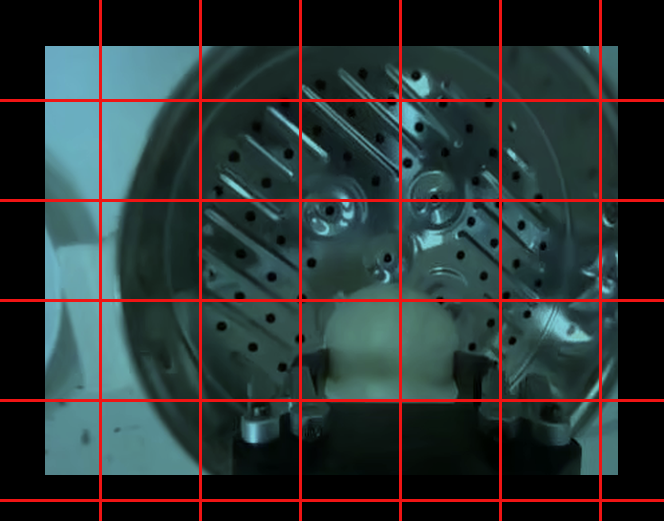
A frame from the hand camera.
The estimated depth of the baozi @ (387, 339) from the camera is 23.5 cm.
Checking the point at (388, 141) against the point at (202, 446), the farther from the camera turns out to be the point at (388, 141).
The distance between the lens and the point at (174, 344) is 25.8 cm.
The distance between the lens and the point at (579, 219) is 29.4 cm.
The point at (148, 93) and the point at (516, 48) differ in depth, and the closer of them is the point at (516, 48).
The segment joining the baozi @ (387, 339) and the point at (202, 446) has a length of 11.0 cm.
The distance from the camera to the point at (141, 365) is 21.6 cm.
